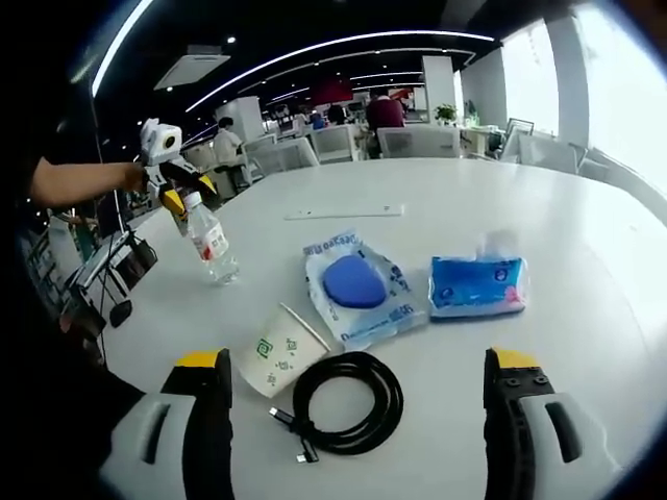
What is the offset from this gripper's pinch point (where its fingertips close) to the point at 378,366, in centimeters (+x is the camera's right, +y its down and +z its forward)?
(1.8, 6.3, 8.6)

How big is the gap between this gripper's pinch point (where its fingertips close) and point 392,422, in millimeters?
110

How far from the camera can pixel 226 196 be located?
3675mm

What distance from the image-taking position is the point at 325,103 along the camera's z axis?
9.607 ft

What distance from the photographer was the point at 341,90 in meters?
2.814

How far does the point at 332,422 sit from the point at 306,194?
683 millimetres

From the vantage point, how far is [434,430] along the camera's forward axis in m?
0.147

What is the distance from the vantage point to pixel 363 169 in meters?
0.892

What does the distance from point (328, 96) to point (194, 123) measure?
3.953 m

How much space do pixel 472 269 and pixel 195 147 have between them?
5.515m

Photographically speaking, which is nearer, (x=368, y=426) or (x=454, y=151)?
(x=368, y=426)

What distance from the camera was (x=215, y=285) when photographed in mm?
384

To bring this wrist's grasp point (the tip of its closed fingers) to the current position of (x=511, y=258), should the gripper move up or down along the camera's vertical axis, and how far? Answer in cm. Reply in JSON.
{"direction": "up", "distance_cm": 5.0}

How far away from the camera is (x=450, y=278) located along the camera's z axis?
256 mm

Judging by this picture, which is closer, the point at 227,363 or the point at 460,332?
the point at 227,363

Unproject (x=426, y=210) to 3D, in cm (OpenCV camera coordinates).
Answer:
(17.8, -10.4, 49.1)

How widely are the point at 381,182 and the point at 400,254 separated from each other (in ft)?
1.338

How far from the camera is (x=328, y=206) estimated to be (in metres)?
0.595

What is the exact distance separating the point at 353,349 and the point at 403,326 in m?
0.064

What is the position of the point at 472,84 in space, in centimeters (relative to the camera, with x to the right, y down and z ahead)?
(264.3, -371.4, 315.7)

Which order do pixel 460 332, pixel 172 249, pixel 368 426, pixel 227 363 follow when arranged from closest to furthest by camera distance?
1. pixel 227 363
2. pixel 368 426
3. pixel 460 332
4. pixel 172 249

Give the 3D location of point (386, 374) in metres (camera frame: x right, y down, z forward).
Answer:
(0.036, 0.125, 0.205)

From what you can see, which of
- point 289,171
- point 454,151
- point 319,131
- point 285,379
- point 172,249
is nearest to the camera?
point 285,379

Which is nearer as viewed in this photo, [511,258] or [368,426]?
[368,426]

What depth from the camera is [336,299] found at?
0.294m

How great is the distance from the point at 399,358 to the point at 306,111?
417.0cm

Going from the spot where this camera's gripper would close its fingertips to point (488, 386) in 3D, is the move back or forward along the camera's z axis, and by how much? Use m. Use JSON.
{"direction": "back", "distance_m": 0.042}
